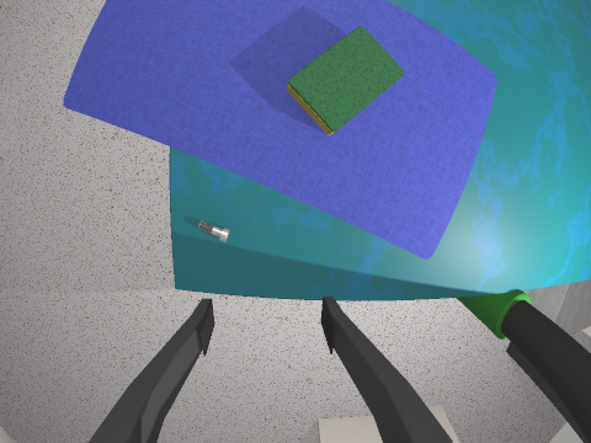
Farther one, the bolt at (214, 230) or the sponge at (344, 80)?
The bolt

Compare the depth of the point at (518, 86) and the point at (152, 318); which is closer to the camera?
The point at (518, 86)

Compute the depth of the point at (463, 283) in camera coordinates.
34.3 centimetres

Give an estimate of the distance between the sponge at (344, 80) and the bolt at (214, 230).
21.2 centimetres

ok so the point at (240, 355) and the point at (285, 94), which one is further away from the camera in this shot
The point at (240, 355)

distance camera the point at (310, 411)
115.9 centimetres

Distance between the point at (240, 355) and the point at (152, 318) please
41.5 centimetres

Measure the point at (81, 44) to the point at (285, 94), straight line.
114.4 centimetres

